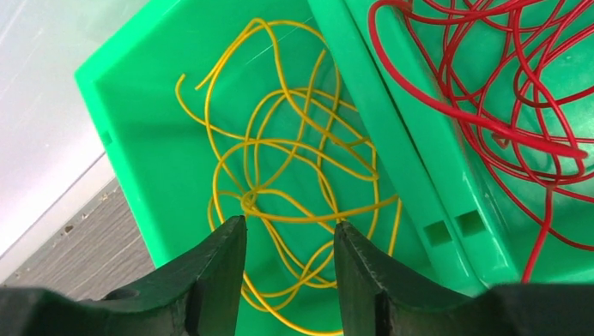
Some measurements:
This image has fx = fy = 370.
The spot at pixel [152, 33] and the green bin at [142, 154] are 0.053 m apart.
The spot at pixel [232, 175] and the spot at pixel [257, 54] are 0.069 m apart.
The spot at pixel [515, 18] and the spot at pixel [4, 98] are 0.235 m apart.
The spot at pixel [130, 115] and the spot at pixel [304, 272] are 0.123 m apart.
